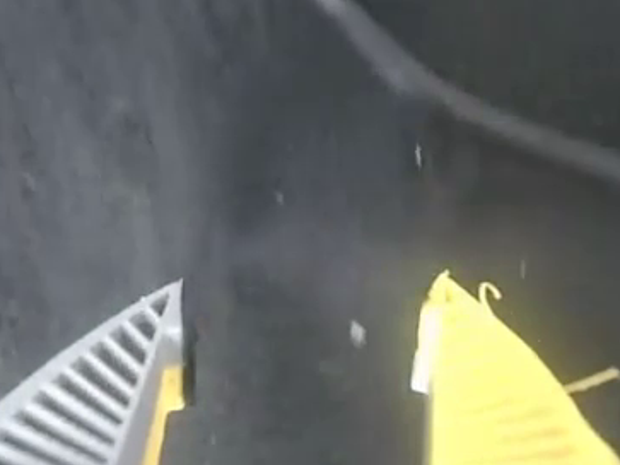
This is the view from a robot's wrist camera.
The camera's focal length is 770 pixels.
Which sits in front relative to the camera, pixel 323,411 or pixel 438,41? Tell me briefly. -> I'd say pixel 438,41.
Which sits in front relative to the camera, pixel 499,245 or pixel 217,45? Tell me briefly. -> I'd say pixel 217,45.
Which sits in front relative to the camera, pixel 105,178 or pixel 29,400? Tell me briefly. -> I'd say pixel 29,400.
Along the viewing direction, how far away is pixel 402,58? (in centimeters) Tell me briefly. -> 12.6 cm or so.
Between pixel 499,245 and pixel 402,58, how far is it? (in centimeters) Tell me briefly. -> I'd say 4.0 cm.
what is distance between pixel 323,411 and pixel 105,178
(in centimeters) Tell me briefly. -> 6.3 cm or so.
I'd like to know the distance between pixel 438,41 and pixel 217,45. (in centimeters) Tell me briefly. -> I get 3.6 cm.
